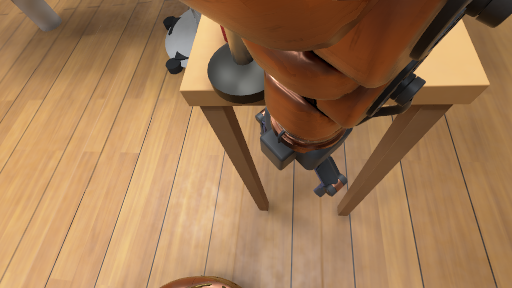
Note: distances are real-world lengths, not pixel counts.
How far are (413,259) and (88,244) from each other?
1408 millimetres

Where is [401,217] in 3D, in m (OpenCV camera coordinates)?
(0.603, 0.305, 1.013)

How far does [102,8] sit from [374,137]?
2359 millimetres

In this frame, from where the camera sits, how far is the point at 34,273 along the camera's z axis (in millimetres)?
1120

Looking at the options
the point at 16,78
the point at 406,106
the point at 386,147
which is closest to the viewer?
the point at 406,106

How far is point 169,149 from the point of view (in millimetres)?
1326

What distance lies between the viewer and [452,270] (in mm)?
907

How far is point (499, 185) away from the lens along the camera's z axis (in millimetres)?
1016

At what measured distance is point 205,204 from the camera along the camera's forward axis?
1156 millimetres

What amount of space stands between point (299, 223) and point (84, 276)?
97.9 centimetres

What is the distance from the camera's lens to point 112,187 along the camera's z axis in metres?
1.27

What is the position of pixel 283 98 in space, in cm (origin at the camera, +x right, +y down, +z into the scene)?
(1.6, -2.7, 14.6)

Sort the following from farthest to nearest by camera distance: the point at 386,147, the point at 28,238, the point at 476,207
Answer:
the point at 28,238, the point at 476,207, the point at 386,147

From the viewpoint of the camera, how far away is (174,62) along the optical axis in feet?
5.13

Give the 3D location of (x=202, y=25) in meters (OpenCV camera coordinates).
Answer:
(-0.092, -0.204, 0.420)

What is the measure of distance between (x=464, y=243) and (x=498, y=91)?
0.80 meters

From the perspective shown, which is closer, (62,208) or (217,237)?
(217,237)

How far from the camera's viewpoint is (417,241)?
965mm

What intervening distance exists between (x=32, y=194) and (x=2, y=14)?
2097 mm

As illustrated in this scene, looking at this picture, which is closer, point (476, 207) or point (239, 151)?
point (239, 151)

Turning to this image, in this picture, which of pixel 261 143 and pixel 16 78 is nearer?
pixel 261 143

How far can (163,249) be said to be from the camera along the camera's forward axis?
108.8 cm

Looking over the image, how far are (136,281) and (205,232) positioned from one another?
345mm
